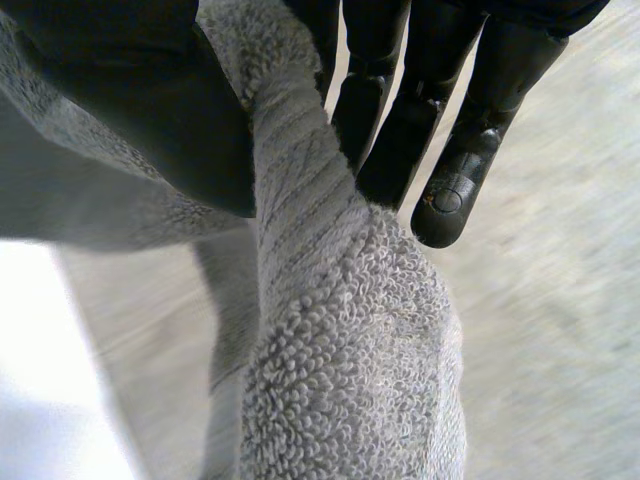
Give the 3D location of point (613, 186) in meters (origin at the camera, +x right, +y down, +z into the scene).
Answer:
(0.419, -0.071, 0.549)

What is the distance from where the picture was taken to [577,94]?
1.943ft

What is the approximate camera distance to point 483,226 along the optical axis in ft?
1.817

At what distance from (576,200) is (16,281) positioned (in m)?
0.768

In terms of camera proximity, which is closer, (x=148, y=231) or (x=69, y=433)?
(x=69, y=433)

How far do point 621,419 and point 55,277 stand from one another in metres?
0.788

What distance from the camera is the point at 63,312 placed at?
1.861 ft

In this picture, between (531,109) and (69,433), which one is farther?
(531,109)

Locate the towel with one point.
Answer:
(340, 350)

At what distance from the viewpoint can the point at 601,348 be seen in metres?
0.490

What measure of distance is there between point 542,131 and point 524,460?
0.450 meters

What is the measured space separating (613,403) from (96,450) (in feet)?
2.044

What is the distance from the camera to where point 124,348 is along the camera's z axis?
1.815 ft

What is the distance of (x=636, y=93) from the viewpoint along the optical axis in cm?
58.2

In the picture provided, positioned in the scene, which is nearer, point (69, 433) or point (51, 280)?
point (69, 433)

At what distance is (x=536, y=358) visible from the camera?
495 millimetres

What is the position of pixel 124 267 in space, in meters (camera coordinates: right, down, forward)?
(-0.289, 0.046, 0.592)

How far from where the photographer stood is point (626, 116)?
1.886ft
